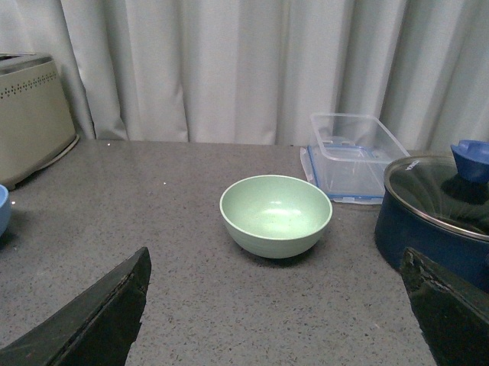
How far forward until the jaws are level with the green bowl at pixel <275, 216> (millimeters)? 272 mm
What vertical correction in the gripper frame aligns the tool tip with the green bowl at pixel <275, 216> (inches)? down by 7.0 in
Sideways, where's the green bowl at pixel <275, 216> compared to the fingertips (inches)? right by 1.3 in
